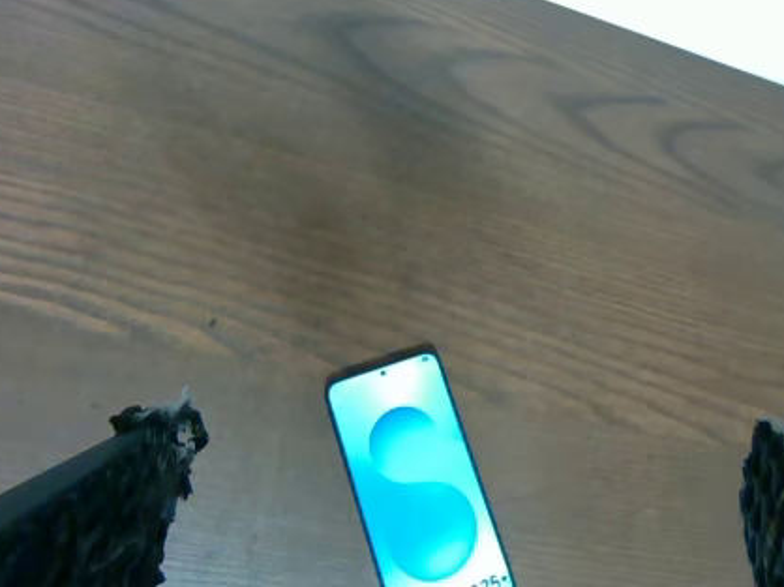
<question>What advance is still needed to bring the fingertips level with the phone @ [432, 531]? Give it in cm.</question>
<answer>The axial distance from the jaws to the phone @ [432, 531] is 18.0 centimetres.</answer>
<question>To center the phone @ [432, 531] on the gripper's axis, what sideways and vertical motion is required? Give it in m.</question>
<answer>To line the gripper up with the phone @ [432, 531] in its own frame, it should move 0.023 metres left and 0.238 metres down.</answer>
